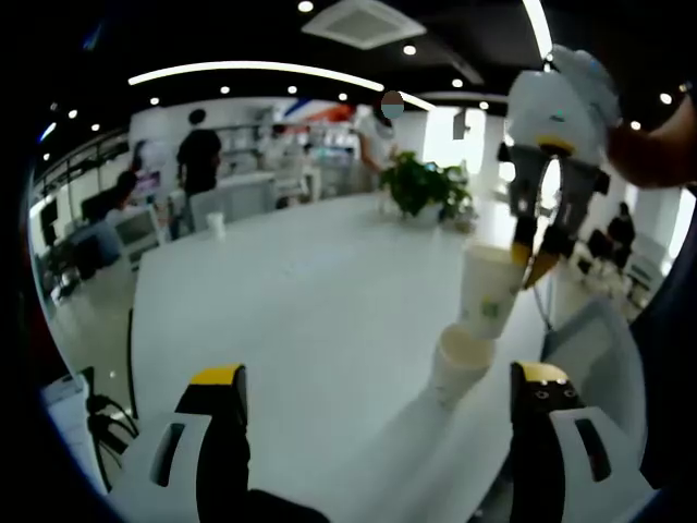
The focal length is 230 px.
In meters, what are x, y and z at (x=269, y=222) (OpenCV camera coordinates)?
(-0.440, -0.197, 0.920)

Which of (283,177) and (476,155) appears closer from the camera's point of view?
(283,177)

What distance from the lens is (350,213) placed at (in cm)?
107.6

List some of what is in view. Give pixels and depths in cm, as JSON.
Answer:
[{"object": "white paper cup", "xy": [455, 368], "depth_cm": 22.2}, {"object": "potted plant", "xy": [423, 184], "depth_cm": 79.3}, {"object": "white table", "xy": [294, 294], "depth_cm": 48.7}]

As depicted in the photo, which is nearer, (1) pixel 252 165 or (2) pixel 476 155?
(1) pixel 252 165

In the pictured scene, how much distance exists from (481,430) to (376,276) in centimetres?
42.3

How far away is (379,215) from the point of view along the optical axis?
3.475ft

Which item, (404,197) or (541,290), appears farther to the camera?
(404,197)

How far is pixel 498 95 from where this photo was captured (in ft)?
9.954

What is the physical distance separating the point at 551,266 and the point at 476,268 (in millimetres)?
74

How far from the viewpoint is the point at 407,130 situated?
5.379 meters

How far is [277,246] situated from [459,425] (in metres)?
0.683

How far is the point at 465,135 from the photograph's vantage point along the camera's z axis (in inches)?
68.82

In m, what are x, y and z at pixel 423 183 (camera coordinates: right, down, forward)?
(0.187, -0.308, 0.790)

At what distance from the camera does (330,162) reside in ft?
10.554

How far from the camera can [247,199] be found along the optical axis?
0.977 m

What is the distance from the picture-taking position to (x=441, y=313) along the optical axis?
45.7cm

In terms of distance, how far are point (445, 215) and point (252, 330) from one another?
33.32 inches
